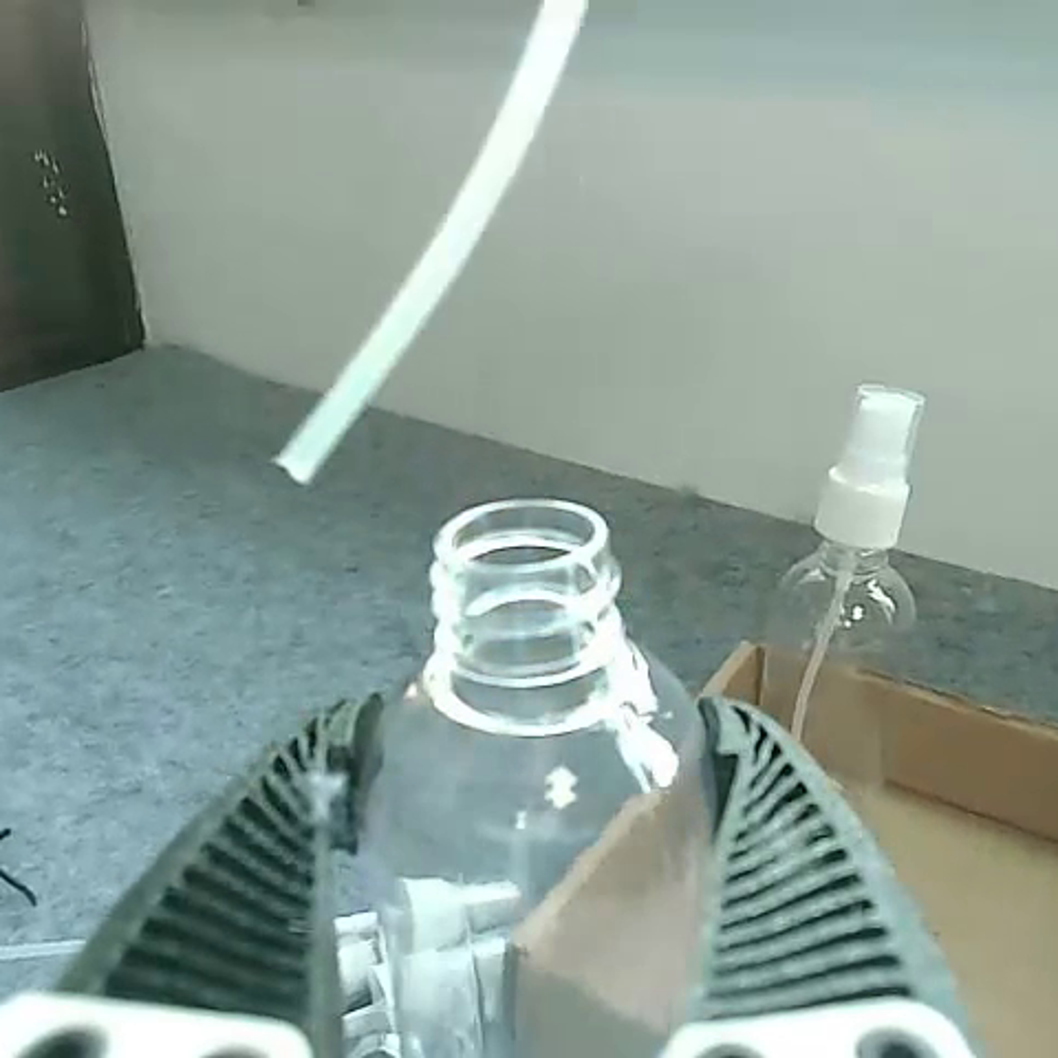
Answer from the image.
The white cap at (865, 490) width? I need it in cm.
1.8 cm.
Please tell me how long the white cap at (865, 490) is.
a) 1.8 cm
b) 2.8 cm
c) 4.3 cm
c) 4.3 cm
